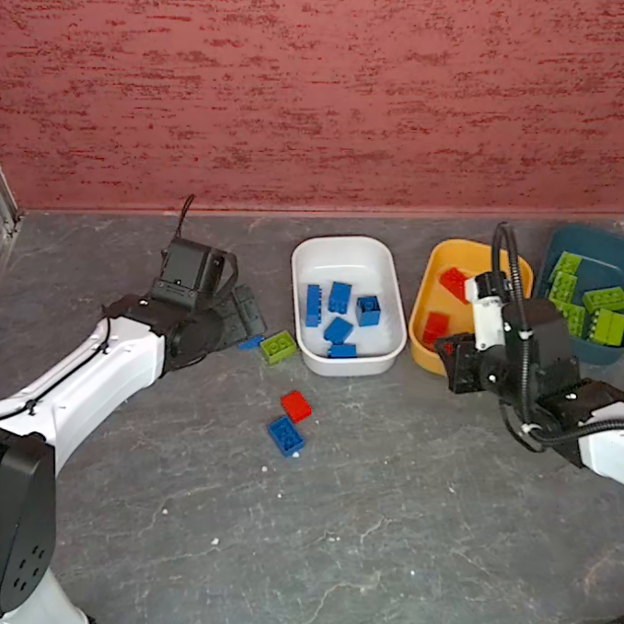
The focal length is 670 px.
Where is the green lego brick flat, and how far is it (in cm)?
(607, 298), 109.8 cm
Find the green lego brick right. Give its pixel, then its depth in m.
(568, 270), 1.136 m
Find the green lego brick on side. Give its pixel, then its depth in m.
(608, 328), 1.044 m
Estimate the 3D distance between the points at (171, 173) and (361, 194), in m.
0.347
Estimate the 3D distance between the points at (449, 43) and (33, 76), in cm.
64.5
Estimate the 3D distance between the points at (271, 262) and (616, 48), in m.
0.640
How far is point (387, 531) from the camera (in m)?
0.876
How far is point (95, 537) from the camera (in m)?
0.867
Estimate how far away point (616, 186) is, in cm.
123.1
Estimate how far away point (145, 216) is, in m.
1.234
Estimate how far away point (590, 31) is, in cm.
98.4
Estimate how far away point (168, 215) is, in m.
1.247
